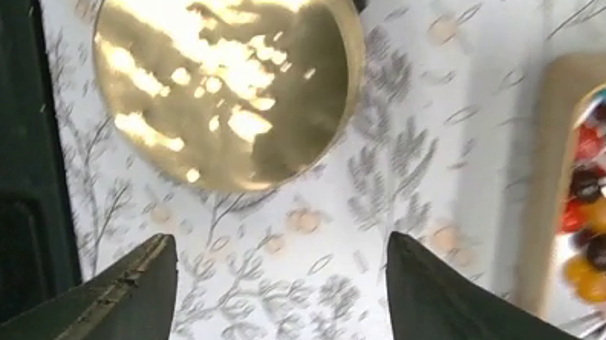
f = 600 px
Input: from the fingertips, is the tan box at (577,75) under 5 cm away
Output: No.
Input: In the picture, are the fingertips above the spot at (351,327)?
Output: Yes.
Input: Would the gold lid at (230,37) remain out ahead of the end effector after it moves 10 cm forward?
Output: No.
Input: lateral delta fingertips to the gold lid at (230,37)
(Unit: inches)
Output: 0.6 to the left
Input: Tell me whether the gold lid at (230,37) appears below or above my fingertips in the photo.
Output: Above.
